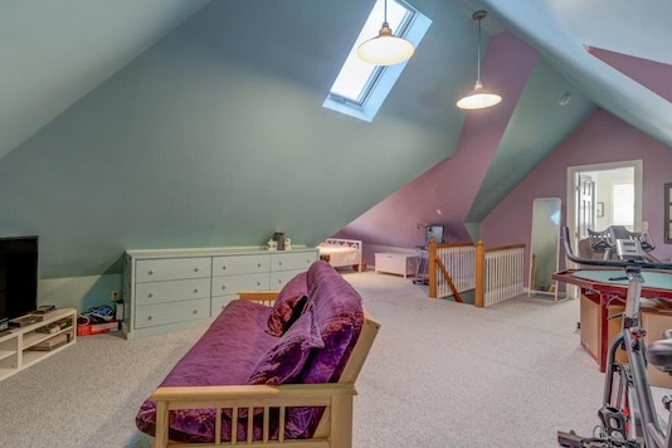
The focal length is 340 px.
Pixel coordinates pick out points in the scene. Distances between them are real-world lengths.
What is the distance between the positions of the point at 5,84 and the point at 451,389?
3136 mm

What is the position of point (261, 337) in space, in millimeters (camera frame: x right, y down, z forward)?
(-480, 733, 2104)

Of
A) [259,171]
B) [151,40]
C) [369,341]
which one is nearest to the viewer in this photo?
[369,341]

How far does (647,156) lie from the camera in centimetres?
488

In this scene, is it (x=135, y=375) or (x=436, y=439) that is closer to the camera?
(x=436, y=439)

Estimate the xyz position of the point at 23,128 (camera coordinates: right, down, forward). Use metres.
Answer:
(-2.02, -0.61, 2.15)

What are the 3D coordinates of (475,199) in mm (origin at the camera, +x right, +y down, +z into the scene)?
(2418, -412, 5921)

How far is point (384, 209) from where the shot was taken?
7.61 meters

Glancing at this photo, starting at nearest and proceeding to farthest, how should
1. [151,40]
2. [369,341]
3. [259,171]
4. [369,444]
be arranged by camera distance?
[369,341], [369,444], [151,40], [259,171]

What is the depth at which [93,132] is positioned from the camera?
2530 millimetres

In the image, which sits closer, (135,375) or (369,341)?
(369,341)

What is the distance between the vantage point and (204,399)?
1.19 m

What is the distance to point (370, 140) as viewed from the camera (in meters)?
4.24

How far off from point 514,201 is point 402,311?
11.1ft

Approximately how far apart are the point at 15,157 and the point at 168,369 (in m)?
1.93

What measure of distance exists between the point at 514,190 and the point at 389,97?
367 cm

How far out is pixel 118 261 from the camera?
12.0ft

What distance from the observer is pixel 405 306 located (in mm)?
4859

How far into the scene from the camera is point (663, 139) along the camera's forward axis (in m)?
4.24

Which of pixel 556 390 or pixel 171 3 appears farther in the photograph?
pixel 556 390

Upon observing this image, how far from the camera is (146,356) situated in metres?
2.85

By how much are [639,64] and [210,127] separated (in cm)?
331

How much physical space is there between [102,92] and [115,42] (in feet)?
2.17
